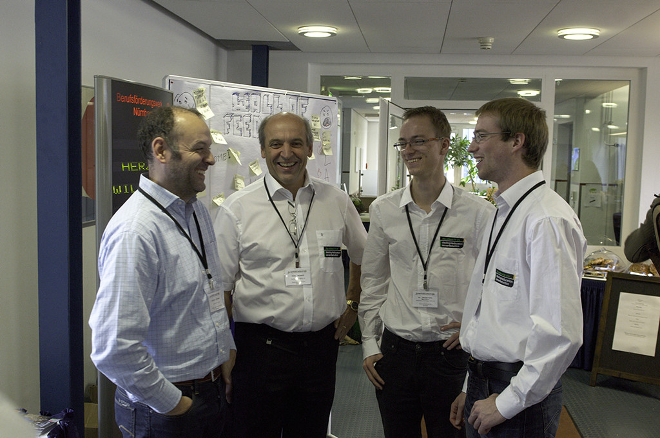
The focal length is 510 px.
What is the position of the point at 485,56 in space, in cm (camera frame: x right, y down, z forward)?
(182, -191, 597)

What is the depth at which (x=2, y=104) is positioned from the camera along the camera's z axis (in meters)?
2.56

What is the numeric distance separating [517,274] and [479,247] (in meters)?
0.54

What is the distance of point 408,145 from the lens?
6.45 ft

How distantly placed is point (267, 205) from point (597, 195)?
5.38 metres

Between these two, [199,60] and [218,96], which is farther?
[199,60]

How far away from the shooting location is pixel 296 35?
5.14 meters

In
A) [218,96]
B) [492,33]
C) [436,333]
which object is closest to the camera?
[436,333]

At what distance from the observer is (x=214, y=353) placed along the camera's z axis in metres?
1.55

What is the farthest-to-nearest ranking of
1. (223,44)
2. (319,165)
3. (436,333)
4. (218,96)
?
(223,44) → (319,165) → (218,96) → (436,333)

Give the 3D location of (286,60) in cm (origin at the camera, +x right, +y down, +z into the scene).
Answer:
(-53, -192, 616)

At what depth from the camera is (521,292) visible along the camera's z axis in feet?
4.61

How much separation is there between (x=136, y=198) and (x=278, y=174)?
2.11ft

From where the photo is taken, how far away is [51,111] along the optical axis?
2225mm

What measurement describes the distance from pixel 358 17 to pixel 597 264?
3021 millimetres

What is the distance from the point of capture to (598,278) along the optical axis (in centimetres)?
424

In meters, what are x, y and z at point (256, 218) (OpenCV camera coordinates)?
(-0.29, 0.00, 2.01)

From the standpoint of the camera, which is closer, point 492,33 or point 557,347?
point 557,347

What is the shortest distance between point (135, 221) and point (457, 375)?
4.08 ft

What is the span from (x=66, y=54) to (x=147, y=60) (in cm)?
206

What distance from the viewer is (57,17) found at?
7.24 feet

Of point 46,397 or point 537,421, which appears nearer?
point 537,421

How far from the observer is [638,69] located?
591cm
